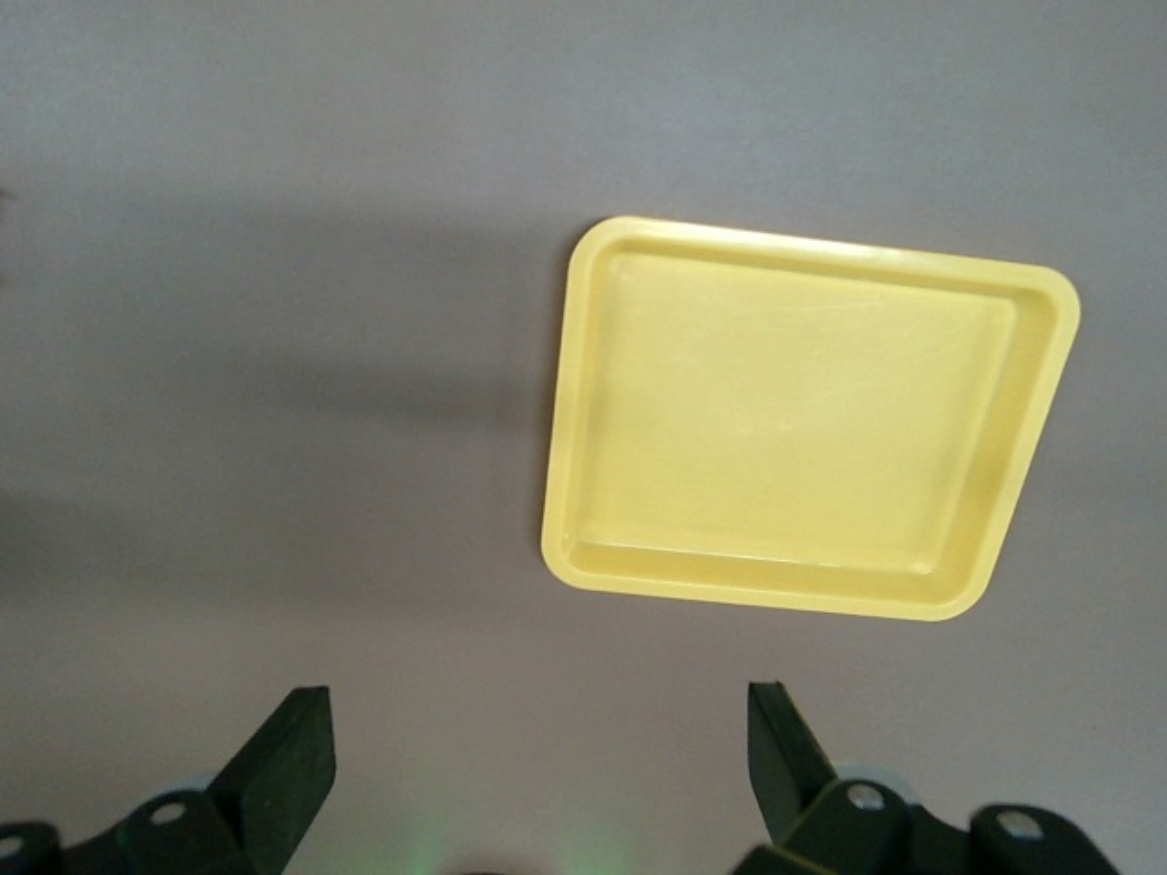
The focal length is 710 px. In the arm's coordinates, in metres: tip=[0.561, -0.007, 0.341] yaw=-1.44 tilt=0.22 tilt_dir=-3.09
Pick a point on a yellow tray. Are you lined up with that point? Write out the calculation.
Yellow tray: pixel (799, 420)
Spot straight below the gripper: (574, 371)
Error right in the picture ≈ 0.159 m
Error up in the picture ≈ -0.041 m
Picture right, in the arm's axes = (cos(yaw), sin(yaw)) = (cos(-1.44), sin(-1.44)) = (0.130, -0.991)
Picture up, in the arm's axes = (-sin(yaw), cos(yaw)) = (0.991, 0.130)
Move = error right × picture right + error up × picture up = 0.159 × (0.130, -0.991) + (-0.041) × (0.991, 0.130) = (-0.020, -0.163) m
Goal = tip + move = (0.561, -0.007) + (-0.020, -0.163) = (0.541, -0.170) m
Distance to move = √((-0.020)² + (-0.163)²) = 0.164 m
Lined up (within 0.02 m)? 0.164 ≥ 0.02, so no
